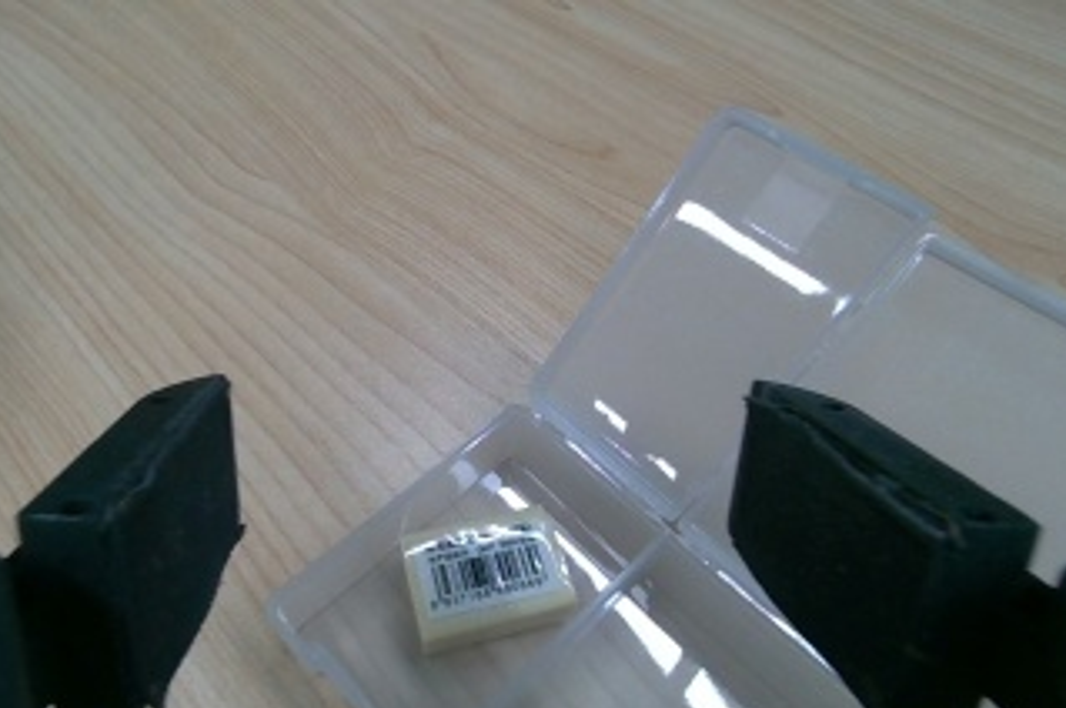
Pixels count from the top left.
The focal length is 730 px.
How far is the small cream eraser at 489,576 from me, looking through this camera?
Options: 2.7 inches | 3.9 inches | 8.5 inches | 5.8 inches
5.8 inches
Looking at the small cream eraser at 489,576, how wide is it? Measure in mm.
32 millimetres.
